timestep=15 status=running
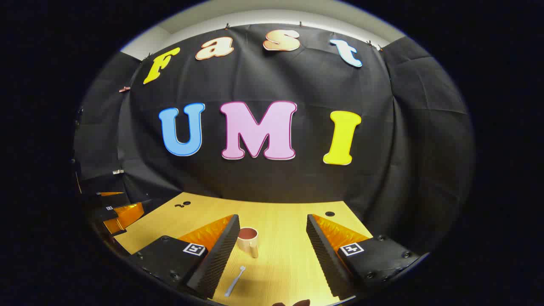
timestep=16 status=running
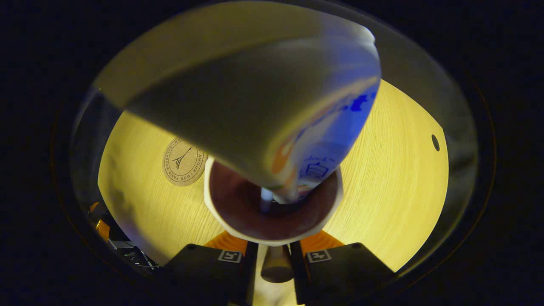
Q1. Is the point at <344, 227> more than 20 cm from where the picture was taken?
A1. No.

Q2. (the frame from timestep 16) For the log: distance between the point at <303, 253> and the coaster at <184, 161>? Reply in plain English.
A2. The point at <303, 253> and the coaster at <184, 161> sit about 20.4 cm from each other.

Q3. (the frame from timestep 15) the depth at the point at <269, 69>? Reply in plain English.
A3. Seen from the camera, the point at <269, 69> lies at a depth of 53.8 cm.

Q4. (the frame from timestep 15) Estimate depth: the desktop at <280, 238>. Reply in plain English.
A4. From the lens, the desktop at <280, 238> is about 46.1 cm away.

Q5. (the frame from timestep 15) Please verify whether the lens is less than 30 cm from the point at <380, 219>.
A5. No.

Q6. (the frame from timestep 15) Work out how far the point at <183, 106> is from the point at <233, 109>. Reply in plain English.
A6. As the crow flies, the point at <183, 106> to the point at <233, 109> is 30.2 cm.

